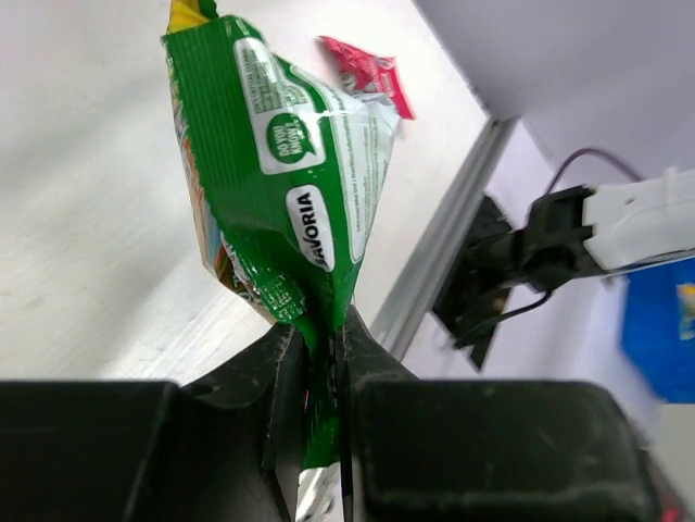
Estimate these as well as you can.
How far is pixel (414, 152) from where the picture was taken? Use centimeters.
49.1 centimeters

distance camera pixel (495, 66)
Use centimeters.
61.3 centimeters

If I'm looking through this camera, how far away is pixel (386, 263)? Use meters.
0.431 meters

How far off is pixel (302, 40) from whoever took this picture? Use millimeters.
419 millimeters

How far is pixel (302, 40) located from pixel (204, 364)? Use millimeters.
320 millimeters

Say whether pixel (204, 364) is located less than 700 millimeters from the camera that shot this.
Yes

